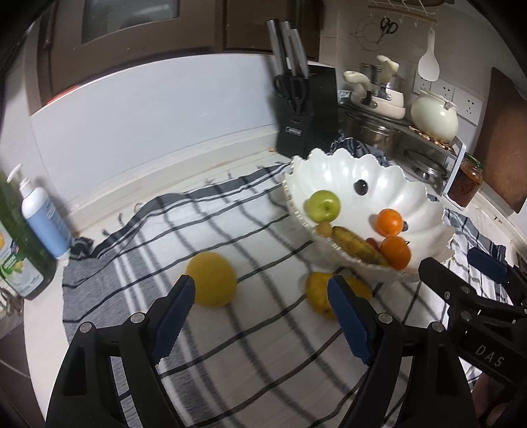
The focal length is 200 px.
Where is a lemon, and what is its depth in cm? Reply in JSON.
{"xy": [213, 274], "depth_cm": 18.5}
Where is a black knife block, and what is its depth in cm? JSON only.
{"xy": [310, 131], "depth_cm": 40.3}
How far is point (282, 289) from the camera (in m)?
0.225
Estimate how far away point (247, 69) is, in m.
0.343
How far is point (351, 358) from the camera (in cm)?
16.1
